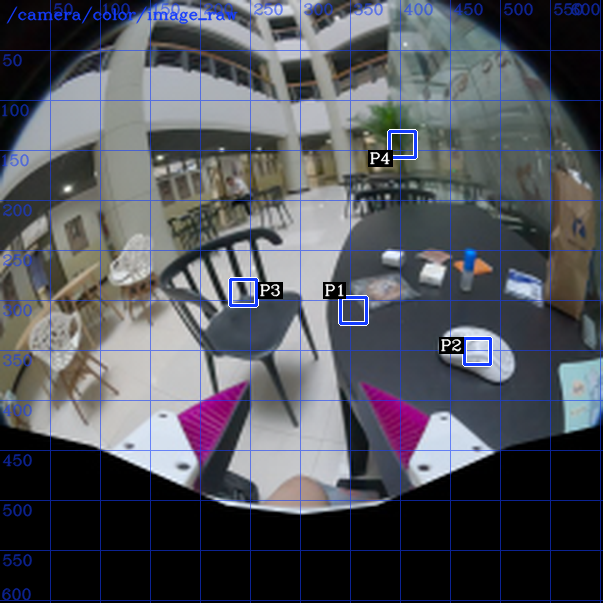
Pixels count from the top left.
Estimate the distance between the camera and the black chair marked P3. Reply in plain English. Around 1.17 m.
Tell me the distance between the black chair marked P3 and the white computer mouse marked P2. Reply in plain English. roughly 1.08 m
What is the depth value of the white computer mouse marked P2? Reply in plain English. About 0.23 m.
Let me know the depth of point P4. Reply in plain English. 3.37 m from the camera.
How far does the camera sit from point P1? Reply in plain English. About 0.41 m from the camera.
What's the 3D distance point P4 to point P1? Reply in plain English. They're about 4.55 m apart.
